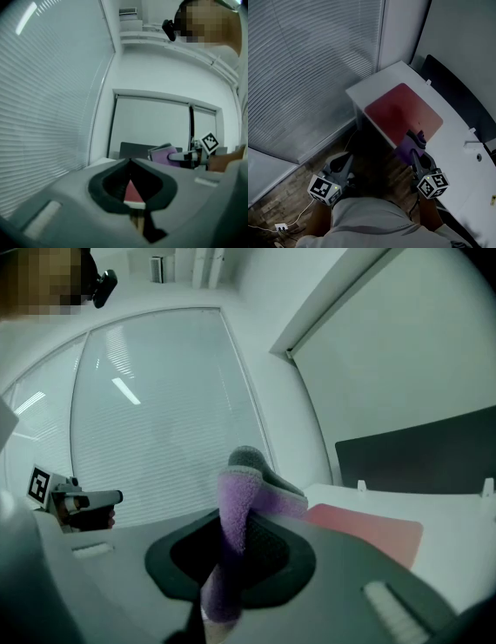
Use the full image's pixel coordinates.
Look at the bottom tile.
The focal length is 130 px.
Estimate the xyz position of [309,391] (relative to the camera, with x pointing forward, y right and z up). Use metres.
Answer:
(0.921, 0.470, 0.410)

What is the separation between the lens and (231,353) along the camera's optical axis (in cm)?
84.5

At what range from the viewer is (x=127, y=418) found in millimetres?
559

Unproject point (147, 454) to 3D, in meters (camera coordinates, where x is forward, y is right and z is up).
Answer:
(0.582, -0.529, -0.050)

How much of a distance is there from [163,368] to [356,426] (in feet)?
4.052

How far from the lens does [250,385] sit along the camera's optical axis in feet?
2.790

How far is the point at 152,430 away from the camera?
605mm

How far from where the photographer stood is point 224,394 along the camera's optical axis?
30.86 inches

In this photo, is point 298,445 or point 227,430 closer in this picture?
point 227,430

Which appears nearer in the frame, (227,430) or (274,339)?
(227,430)

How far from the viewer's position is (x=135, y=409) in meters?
0.579

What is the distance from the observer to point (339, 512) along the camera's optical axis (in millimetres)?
447

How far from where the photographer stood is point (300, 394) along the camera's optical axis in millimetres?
973

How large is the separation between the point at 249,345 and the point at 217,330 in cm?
28.9

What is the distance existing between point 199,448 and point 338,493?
779 millimetres

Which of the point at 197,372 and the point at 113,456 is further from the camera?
the point at 197,372

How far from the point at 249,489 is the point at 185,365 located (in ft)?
3.048
